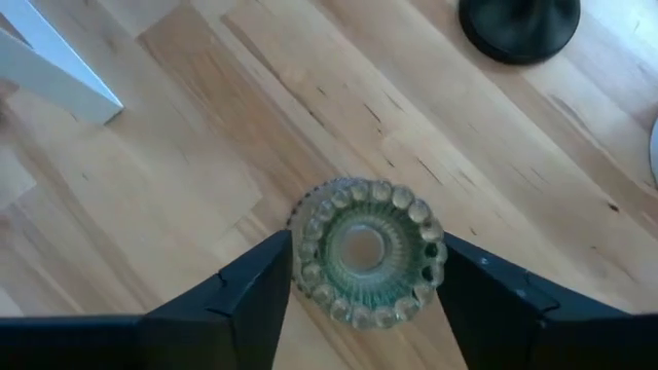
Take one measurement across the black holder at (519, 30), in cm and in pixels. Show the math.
Real size ≈ 6.1 cm
Edge pixels: (465, 32), (574, 32)
Size in the image = 574 - 465 = 109 px
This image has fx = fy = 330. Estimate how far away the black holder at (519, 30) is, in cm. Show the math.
Depth = focal length · real size / size in the image = 330 · 6.1 / 109 = 18.5 cm
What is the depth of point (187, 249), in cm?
17.2
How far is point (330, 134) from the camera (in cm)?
18.3
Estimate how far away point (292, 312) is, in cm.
16.9
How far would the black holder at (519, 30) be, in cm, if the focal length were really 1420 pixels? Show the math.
Depth = focal length · real size / size in the image = 1420 · 6.1 / 109 = 79.5 cm
